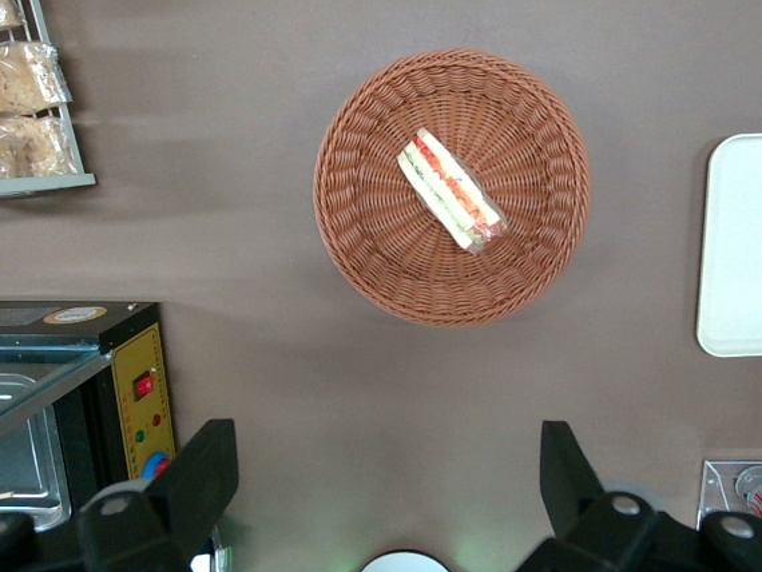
The axial distance from the jaws to the basket at (361, 241) is 444 mm.
The distance between the camera and the sandwich at (453, 190) comes out to 504 mm.
The side-to-side move that centers the gripper on the basket at (361, 241) is 66 mm left.
According to the wrist camera, the sandwich at (453, 190) sits relative to the claw's center line at 64 mm up.
To center on the sandwich at (453, 190), the arm must translate right.
